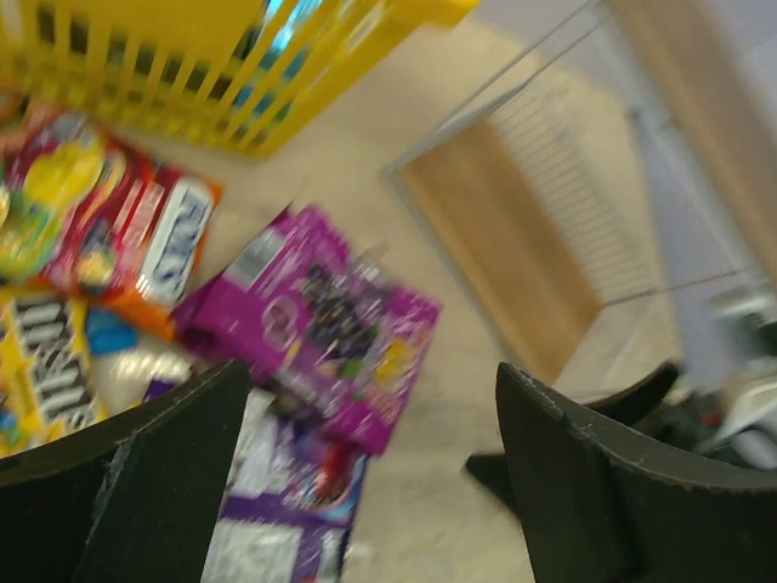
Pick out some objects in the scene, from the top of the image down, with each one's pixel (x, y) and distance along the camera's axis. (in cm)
yellow plastic basket: [199, 72]; 29.2 cm
white wire rack: [527, 101]; 64.4 cm
red snack packet: [91, 214]; 27.6 cm
purple snack packet: [313, 317]; 33.9 cm
yellow snack packet: [46, 394]; 26.6 cm
purple snack packet: [289, 471]; 32.1 cm
purple snack packet: [240, 552]; 29.7 cm

